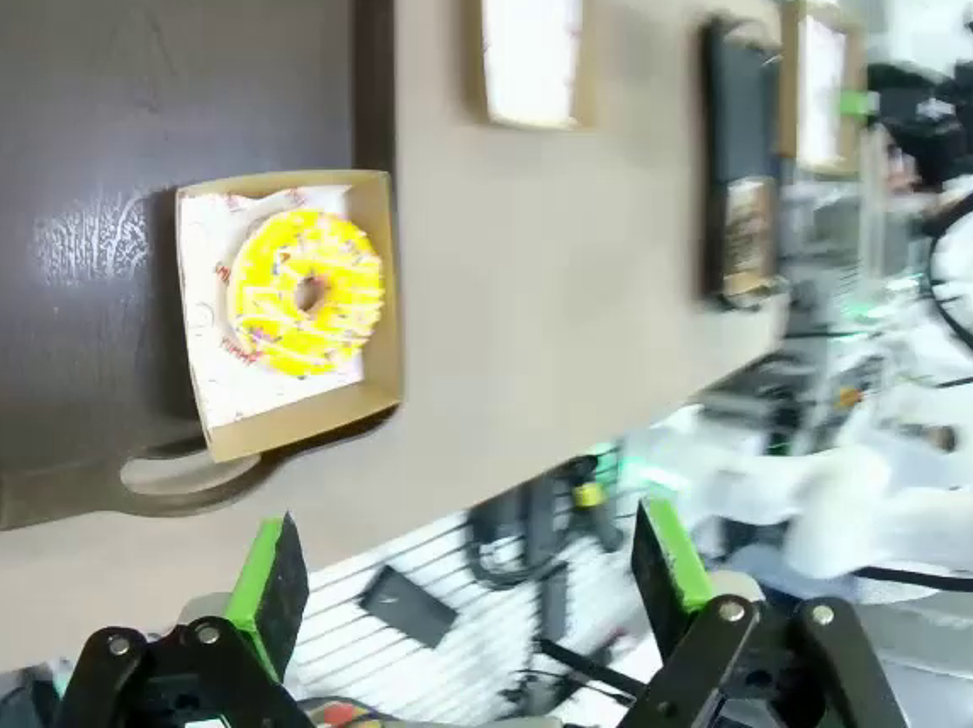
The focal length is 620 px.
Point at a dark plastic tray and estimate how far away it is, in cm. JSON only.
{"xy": [114, 58], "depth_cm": 26.6}
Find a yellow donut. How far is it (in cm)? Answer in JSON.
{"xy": [308, 294], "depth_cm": 33.1}
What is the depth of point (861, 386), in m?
2.327
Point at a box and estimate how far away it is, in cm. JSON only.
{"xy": [314, 414], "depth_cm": 35.6}
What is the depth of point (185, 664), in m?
0.085
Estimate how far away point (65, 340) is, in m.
0.271
